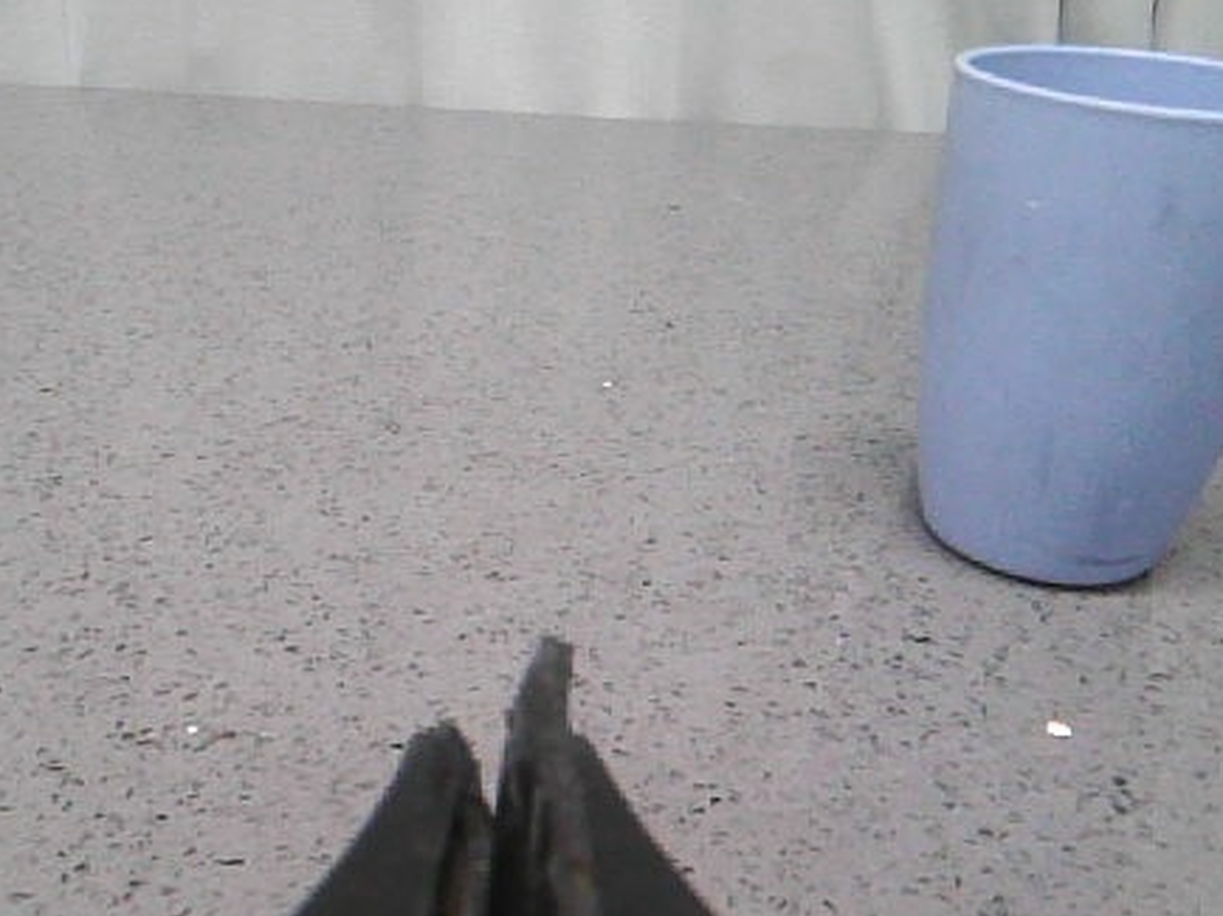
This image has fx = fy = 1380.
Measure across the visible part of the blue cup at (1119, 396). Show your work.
Real size ~ 12.1 cm
Endpoints: (1094, 588), (1165, 55)
Apparent size = sqrt((1165 - 1094)**2 + (588 - 55)**2) = 538 px
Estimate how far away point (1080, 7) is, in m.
0.733
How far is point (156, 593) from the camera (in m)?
0.288
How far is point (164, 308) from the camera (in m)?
0.445
